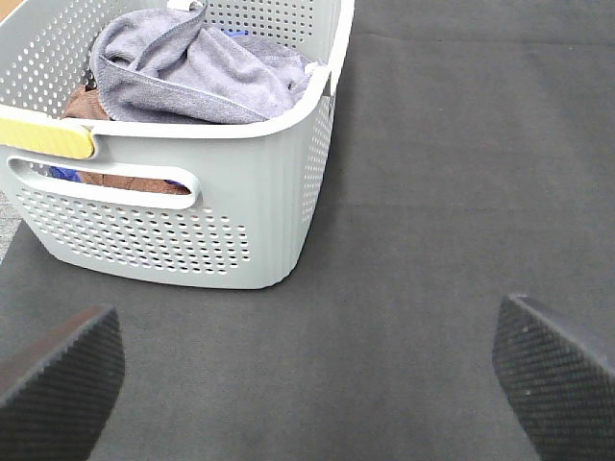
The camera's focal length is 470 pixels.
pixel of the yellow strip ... (x=49, y=137)
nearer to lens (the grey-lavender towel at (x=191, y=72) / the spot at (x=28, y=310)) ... the spot at (x=28, y=310)
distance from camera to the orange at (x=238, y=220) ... not in this picture
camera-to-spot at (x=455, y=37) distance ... 68 cm
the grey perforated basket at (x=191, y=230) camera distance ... 33 cm
